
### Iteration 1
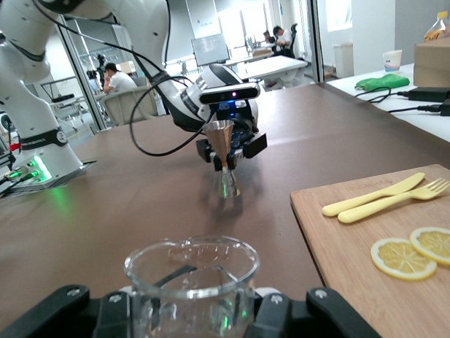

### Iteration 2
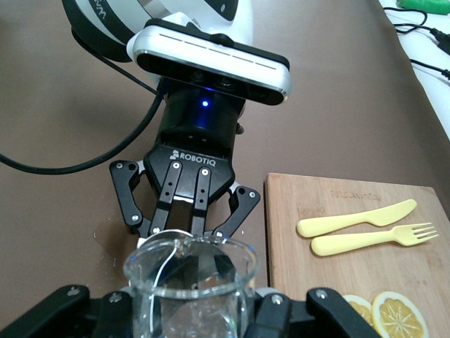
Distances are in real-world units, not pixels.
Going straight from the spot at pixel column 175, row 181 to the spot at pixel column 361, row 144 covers 36.2 centimeters.
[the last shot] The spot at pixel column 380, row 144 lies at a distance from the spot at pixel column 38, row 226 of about 50.4 centimeters.
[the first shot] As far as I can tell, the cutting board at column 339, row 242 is 33.4 centimeters from the camera.
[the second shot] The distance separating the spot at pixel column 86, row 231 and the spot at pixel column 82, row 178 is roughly 7.8 centimeters.
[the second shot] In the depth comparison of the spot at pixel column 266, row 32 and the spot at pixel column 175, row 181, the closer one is the spot at pixel column 175, row 181.
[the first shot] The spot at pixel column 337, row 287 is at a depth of 27.8 centimeters.
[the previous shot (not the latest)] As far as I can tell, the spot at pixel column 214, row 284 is 14.5 centimeters from the camera.
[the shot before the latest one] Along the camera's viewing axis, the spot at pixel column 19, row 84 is 74.6 centimeters out.
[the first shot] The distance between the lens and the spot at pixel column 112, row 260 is 43.4 centimeters.
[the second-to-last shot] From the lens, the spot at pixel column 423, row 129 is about 62.7 centimeters away.
